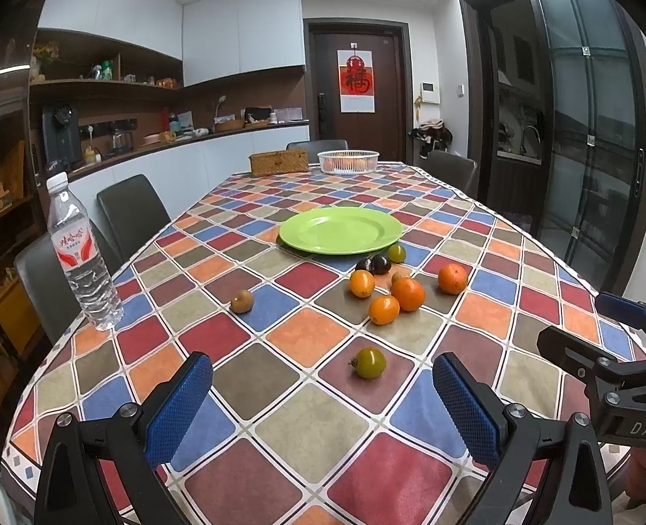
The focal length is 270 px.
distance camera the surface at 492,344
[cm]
23.5 cm
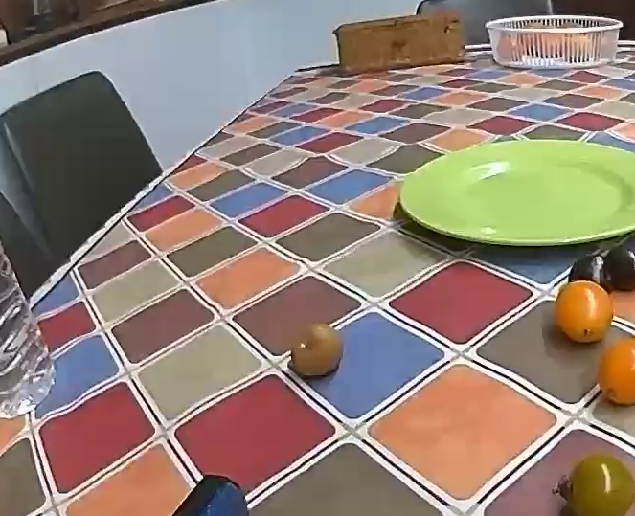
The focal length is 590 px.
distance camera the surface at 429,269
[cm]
39.3 cm
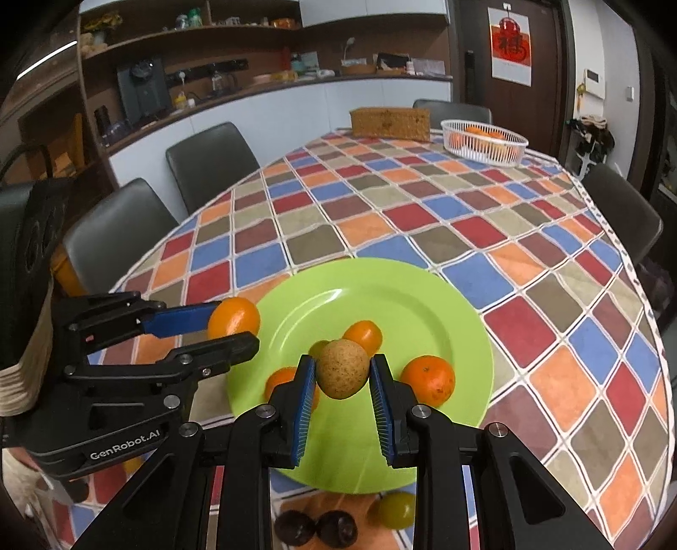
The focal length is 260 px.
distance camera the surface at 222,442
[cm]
6.4 cm
